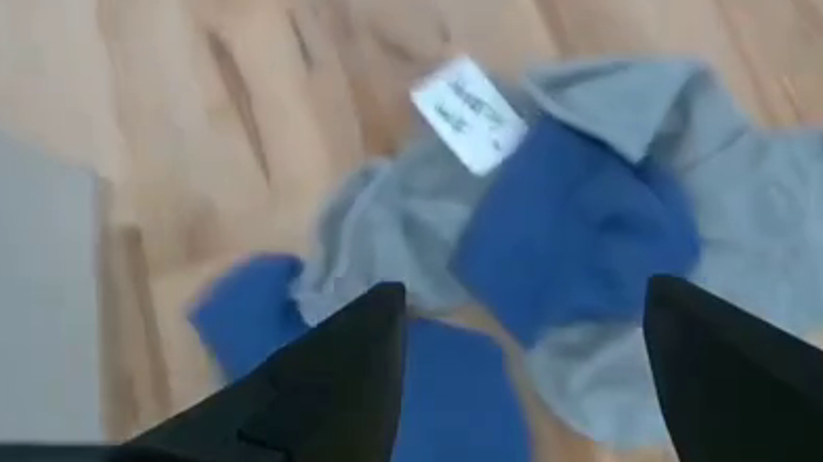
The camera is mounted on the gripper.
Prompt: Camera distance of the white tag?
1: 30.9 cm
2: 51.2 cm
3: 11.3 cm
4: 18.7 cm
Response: 1

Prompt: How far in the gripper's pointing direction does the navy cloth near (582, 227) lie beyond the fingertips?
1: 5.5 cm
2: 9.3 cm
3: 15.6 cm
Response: 3

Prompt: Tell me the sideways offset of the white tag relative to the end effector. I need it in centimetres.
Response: left 1.5 cm

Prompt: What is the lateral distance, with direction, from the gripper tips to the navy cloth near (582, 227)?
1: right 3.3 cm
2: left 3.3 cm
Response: 1

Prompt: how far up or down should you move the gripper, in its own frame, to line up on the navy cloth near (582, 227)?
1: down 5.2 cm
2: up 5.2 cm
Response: 1

